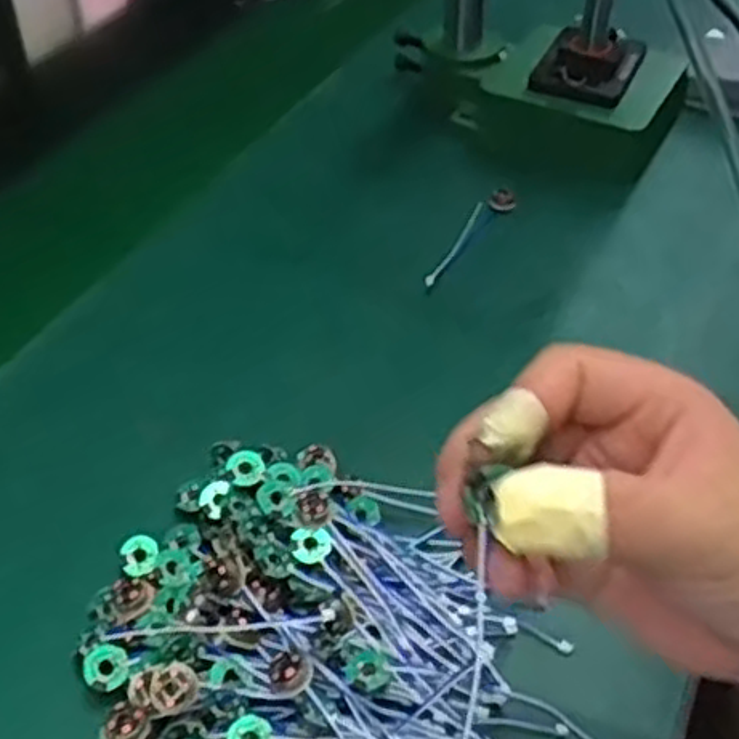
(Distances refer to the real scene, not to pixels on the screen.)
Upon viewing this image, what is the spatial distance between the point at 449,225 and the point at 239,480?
0.859 ft

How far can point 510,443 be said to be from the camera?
269 mm

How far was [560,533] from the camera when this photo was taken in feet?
0.834

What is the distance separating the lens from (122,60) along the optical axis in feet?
8.609

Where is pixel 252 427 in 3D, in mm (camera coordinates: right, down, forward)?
(-62, 30, 517)

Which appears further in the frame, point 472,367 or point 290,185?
point 290,185

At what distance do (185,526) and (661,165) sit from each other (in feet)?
1.392

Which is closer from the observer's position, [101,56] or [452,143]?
[452,143]

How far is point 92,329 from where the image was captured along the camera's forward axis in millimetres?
589

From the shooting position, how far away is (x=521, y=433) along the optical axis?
270 mm

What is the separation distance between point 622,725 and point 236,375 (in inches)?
10.94

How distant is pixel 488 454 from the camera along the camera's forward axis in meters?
0.270

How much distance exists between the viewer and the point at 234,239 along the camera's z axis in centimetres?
64.4

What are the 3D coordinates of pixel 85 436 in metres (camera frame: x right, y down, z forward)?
(-0.150, 0.035, 0.516)

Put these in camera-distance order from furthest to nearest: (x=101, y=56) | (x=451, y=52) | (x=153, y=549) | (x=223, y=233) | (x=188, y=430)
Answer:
(x=101, y=56) > (x=451, y=52) > (x=223, y=233) > (x=188, y=430) > (x=153, y=549)

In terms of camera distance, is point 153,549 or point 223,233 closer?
point 153,549

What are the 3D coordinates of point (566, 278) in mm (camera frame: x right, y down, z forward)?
(124, -57, 599)

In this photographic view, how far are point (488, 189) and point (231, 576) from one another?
36.5cm

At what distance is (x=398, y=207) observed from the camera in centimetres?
64.6

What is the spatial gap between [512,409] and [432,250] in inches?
13.58

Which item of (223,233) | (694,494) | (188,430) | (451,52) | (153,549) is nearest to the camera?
(694,494)

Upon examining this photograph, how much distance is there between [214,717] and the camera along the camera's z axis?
0.383 meters

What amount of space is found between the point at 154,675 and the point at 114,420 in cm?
18.3
